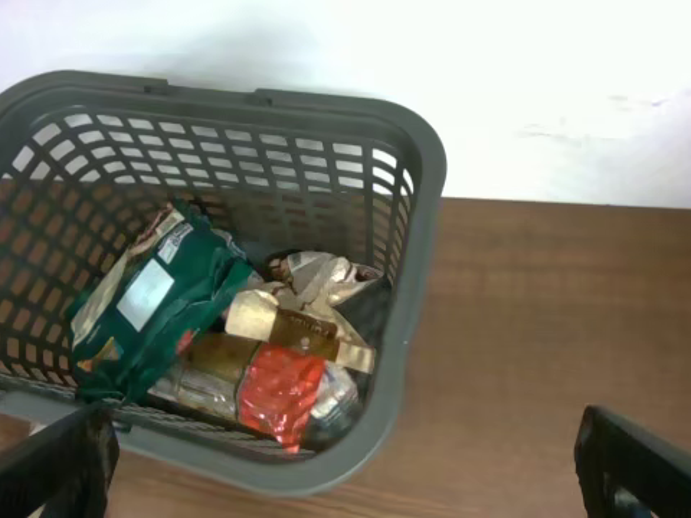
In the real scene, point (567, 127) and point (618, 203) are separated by 7.1 inches, point to point.
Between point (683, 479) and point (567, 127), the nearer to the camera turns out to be point (683, 479).
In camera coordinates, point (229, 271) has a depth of 17.5 inches.
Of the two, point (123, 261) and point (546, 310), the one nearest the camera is point (123, 261).
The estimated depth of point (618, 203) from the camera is 25.1 inches.
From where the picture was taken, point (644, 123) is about 20.0 inches away.
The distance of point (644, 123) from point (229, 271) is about 18.5 inches.
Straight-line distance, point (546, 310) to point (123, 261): 19.8 inches.
